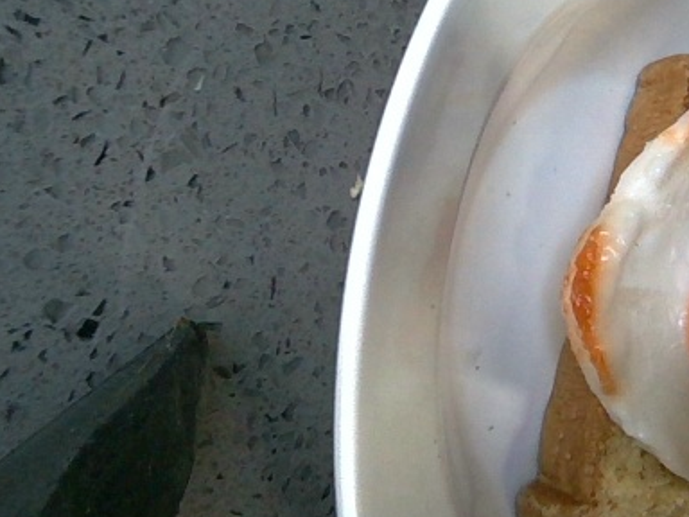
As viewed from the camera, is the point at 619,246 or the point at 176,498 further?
the point at 619,246

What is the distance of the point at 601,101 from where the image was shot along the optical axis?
0.154 metres

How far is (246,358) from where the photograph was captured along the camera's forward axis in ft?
0.360

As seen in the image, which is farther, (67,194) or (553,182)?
(553,182)

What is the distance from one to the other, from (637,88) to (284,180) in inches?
3.67

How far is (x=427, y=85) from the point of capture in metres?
0.087

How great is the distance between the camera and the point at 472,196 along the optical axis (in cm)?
13.3

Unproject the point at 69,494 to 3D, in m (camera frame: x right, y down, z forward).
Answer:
(-0.027, 0.023, 0.074)

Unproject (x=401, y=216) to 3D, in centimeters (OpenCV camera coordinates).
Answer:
(0.7, -0.5, 8.9)

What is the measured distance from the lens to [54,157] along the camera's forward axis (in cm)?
9.0

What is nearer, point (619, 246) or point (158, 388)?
point (158, 388)

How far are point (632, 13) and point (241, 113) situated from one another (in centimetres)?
8.9

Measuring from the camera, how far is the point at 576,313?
13.2 centimetres

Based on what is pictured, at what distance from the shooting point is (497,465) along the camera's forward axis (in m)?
0.147

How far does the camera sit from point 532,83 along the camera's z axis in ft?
0.432

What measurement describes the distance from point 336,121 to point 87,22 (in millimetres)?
41

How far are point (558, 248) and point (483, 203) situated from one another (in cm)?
2.7
